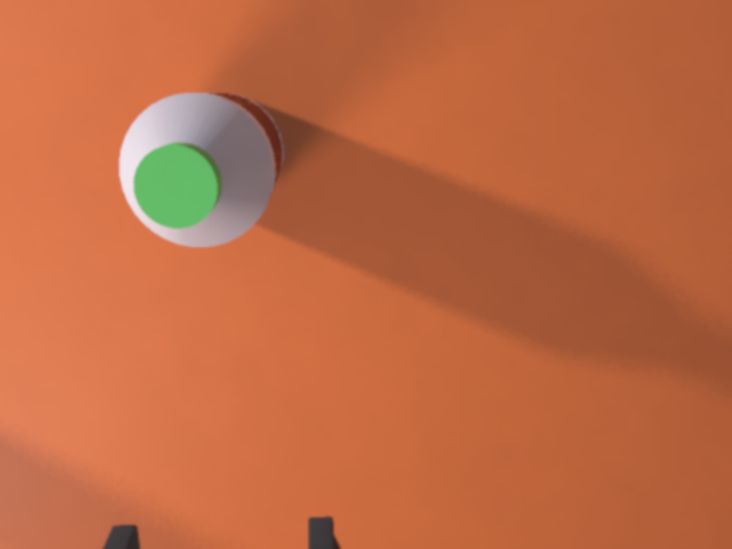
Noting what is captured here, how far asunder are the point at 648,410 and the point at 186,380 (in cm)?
30.3

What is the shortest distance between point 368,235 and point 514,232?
89 millimetres

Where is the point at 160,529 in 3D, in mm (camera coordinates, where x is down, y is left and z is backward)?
(175, 141, -432)

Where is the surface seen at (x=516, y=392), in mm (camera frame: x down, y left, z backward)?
(77, -97, -425)

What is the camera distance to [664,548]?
0.47 metres

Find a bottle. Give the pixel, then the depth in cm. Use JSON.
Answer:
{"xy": [192, 176], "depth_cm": 22.5}

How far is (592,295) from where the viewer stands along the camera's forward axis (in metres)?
0.41

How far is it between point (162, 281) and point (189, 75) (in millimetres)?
122

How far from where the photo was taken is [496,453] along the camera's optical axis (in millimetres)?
436

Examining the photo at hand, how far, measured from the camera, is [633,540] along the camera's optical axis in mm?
464

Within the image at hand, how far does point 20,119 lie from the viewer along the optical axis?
35.2cm

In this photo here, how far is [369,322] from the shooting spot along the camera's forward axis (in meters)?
0.40

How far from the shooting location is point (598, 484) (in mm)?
449

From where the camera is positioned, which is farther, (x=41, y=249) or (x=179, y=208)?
(x=41, y=249)

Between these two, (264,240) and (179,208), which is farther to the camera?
(264,240)

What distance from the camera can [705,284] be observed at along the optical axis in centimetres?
41.5

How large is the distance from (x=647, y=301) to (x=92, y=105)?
354 mm
